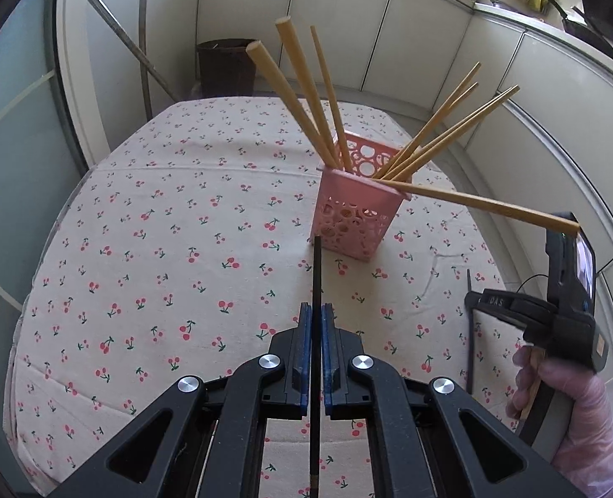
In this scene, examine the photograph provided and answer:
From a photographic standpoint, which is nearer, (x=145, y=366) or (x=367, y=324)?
(x=145, y=366)

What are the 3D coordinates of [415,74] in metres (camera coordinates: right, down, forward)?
(0.517, -0.848, 0.969)

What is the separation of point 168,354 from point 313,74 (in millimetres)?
1228

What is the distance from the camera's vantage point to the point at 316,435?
0.324 ft

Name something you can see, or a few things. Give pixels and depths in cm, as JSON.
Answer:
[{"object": "black chopstick", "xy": [317, 276], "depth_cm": 13.7}, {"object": "pink perforated basket", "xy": [354, 213], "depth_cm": 22.3}, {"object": "dark bin", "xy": [228, 69], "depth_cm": 72.9}, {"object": "cherry-print tablecloth", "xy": [171, 234], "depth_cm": 25.4}]

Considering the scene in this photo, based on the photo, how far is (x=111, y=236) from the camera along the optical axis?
0.238 metres

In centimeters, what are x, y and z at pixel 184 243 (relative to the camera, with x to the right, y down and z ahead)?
(-12.8, -0.5, 25.1)

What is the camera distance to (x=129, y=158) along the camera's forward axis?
0.322 meters

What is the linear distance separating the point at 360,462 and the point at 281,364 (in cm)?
16.9

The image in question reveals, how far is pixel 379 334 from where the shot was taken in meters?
0.225

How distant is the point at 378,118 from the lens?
19.01 inches

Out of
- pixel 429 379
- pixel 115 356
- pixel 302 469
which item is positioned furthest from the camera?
pixel 429 379

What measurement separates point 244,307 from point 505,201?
912mm

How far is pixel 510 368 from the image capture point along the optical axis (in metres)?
0.211

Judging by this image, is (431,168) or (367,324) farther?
(431,168)

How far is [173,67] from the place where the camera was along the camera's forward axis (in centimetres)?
69.5

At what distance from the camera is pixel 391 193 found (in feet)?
0.620

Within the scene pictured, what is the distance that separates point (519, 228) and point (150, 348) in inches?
37.72
